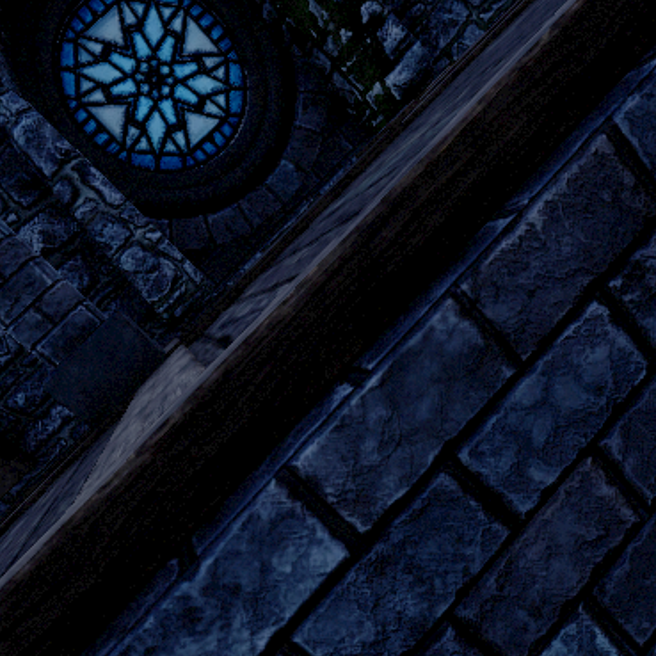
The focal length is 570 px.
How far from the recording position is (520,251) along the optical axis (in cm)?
91

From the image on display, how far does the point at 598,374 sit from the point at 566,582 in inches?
14.2

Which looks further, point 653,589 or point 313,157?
point 313,157

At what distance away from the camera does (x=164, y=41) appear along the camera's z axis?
22.7 feet

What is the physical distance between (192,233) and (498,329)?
6170 mm

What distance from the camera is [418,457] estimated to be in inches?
33.8

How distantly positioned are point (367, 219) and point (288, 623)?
2.07ft

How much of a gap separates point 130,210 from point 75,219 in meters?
0.56

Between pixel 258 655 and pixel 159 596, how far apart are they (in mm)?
174

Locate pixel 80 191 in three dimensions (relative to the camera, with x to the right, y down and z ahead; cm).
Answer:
(-225, -121, 536)

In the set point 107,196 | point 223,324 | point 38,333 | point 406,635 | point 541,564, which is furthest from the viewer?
point 107,196

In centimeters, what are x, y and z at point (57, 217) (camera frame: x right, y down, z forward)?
(-255, -100, 554)

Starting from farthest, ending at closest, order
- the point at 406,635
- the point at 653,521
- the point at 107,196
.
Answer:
1. the point at 107,196
2. the point at 653,521
3. the point at 406,635

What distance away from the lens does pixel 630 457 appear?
963 millimetres

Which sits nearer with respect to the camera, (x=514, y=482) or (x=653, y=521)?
(x=514, y=482)

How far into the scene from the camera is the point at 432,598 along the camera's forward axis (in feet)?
2.84

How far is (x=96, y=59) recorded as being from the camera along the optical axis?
6.73m

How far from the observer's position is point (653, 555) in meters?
0.98

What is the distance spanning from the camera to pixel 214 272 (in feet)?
22.3

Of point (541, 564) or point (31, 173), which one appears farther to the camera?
point (31, 173)

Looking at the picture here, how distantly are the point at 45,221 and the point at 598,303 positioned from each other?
220 inches

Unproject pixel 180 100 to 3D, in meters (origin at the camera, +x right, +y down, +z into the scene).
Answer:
(-1.71, -2.60, 6.96)

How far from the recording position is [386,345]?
878mm
